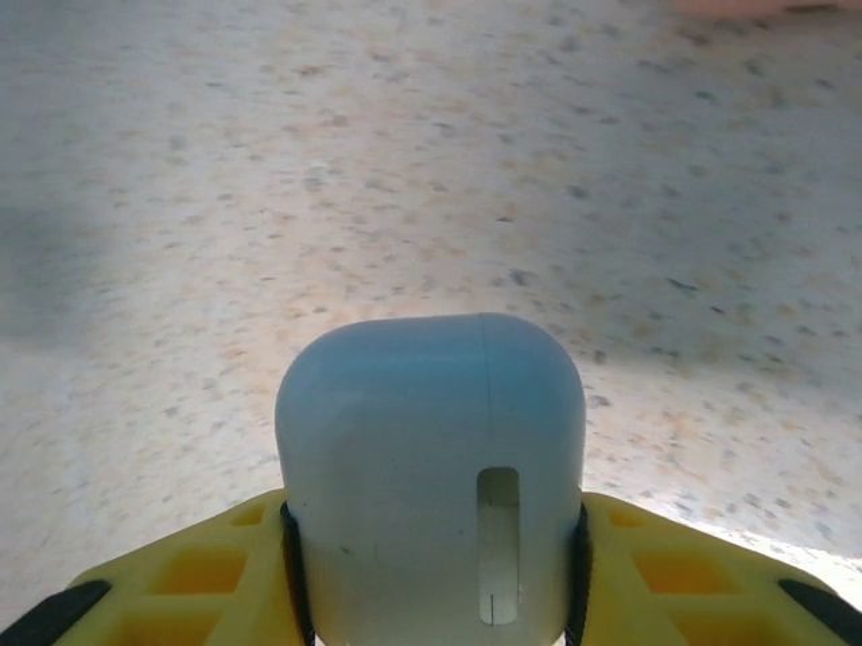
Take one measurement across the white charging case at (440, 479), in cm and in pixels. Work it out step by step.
Real size ≈ 4.1 cm
Edges: (284, 479), (579, 479)
Apparent size = 579 - 284 = 295 px
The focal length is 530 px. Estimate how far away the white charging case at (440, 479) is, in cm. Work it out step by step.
Distance from the camera = focal length × real size / apparent size = 530 × 4.1 / 295 = 7.4 cm
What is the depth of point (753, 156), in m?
0.114
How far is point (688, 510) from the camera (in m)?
0.131
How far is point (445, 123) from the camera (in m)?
0.144
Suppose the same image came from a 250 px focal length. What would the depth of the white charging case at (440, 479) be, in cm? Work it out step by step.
Distance from the camera = focal length × real size / apparent size = 250 × 4.1 / 295 = 3.5 cm
